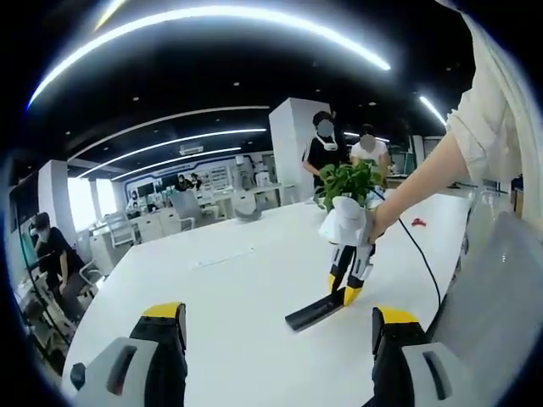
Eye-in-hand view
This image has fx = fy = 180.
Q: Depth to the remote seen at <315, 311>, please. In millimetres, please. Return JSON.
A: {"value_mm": 300}
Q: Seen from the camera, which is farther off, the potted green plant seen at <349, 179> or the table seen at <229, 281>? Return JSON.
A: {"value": "potted green plant"}
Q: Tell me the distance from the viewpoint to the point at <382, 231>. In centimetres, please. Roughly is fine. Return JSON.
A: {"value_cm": 27}
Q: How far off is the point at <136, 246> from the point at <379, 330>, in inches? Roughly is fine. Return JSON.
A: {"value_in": 51}
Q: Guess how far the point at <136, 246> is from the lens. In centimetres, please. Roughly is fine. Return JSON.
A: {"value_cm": 88}
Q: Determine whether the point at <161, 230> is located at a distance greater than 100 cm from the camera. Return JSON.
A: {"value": true}
